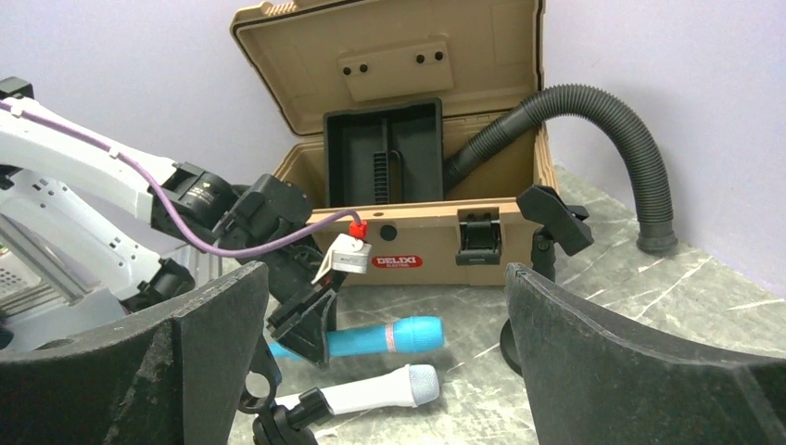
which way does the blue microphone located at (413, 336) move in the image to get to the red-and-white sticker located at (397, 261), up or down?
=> Up.
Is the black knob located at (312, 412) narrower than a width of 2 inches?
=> Yes.
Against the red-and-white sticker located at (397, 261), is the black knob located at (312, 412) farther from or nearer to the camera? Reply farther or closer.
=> Closer.
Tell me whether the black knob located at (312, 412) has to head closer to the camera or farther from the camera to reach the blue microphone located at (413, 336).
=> Farther.
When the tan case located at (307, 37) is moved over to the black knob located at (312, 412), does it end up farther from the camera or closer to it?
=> Closer.
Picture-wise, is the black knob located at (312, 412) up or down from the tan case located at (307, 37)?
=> Down.
